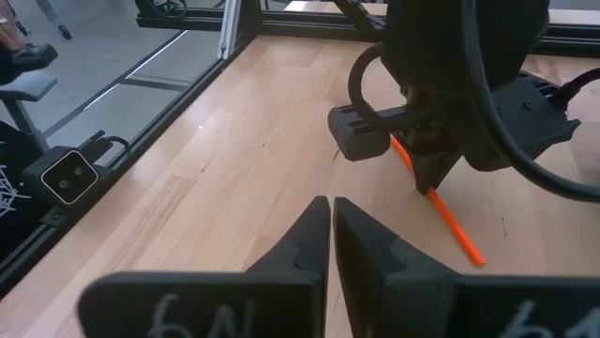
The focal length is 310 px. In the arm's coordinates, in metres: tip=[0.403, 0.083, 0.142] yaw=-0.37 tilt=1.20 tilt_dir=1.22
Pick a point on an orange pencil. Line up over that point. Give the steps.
Orange pencil: pixel (465, 242)
Spot straight below the gripper: below the picture
Error right in the picture ≈ 0.120 m
Error up in the picture ≈ 0.079 m
Picture right, in the arm's axes = (cos(yaw), sin(yaw)) = (cos(-0.37), sin(-0.37)) = (0.932, -0.362)
Picture up, in the arm's axes = (-sin(yaw), cos(yaw)) = (0.362, 0.932)
Move = error right * picture right + error up * picture up = 0.120 * (0.932, -0.362) + 0.079 * (0.362, 0.932) = (0.140, 0.030) m
Goal = tip + move = (0.403, 0.083) + (0.140, 0.030) = (0.543, 0.113) m
Length of the move = sqrt(0.140^2 + 0.030^2) = 0.143 m
Lined up to begin with (within 0.02 m)? 0.143 >= 0.02, so no
